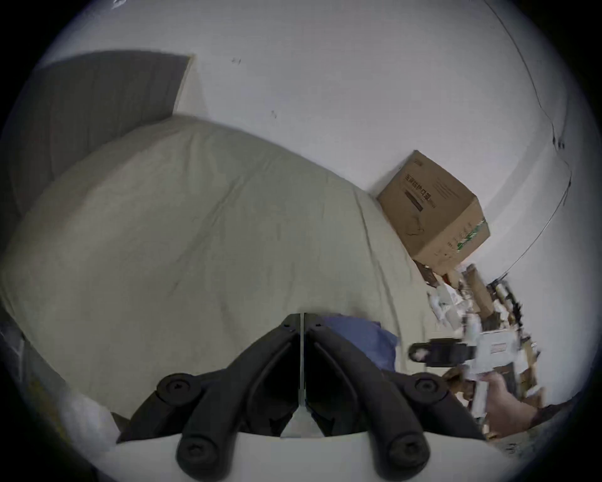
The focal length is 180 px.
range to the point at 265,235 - 40 centimeters
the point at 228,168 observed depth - 51 centimeters
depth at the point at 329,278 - 41 centimeters
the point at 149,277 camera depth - 21 centimeters
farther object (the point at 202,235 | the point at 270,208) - the point at 270,208
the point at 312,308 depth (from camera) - 33 centimeters
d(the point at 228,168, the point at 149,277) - 42 centimeters
